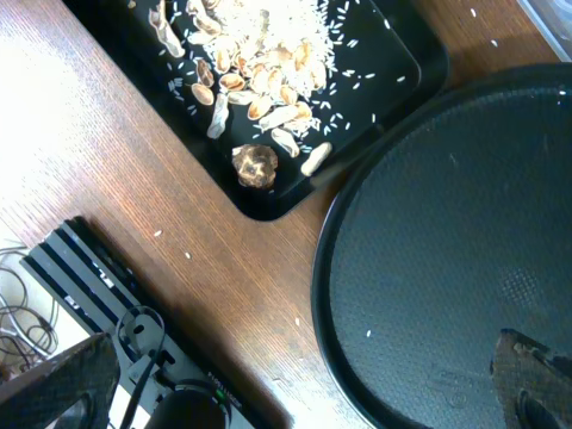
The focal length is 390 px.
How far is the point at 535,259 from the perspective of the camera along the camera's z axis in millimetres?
318

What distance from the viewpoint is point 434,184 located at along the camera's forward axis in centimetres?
31.4

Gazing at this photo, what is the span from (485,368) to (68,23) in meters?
0.466

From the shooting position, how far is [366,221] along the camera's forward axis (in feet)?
1.070

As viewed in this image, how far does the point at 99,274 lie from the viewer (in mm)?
347

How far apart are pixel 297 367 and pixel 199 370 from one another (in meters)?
0.090

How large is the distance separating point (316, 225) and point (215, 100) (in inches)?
5.25

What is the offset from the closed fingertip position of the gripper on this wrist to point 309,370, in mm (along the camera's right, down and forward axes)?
(18, 113, 269)

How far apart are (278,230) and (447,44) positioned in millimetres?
203

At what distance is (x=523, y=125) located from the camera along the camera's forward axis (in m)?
0.297

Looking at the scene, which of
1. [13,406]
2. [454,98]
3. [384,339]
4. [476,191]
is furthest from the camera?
[384,339]

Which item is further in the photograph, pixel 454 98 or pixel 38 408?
pixel 454 98

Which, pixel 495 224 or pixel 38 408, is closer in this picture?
pixel 38 408

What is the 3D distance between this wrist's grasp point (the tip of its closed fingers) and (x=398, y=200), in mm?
247

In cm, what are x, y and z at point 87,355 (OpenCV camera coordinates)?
(-4.3, 3.0, 8.5)

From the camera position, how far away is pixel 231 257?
0.349 meters

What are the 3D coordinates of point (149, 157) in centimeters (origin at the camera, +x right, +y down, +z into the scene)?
(-11.6, -4.8, 33.7)

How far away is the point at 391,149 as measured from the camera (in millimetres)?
312

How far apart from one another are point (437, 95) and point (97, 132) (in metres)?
0.281

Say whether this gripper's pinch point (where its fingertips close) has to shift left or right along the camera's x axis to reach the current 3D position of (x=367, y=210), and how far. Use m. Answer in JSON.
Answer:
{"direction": "right", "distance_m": 0.065}

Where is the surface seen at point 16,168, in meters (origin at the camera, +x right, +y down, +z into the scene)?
(-0.236, -0.040, 0.351)

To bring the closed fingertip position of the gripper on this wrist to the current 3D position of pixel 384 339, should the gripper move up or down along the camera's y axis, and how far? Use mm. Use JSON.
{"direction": "down", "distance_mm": 79}

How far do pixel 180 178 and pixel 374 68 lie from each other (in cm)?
18.5

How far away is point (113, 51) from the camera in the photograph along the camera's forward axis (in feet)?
0.951

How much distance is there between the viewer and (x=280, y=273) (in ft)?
1.139

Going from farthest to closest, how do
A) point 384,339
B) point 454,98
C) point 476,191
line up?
point 384,339 > point 476,191 > point 454,98
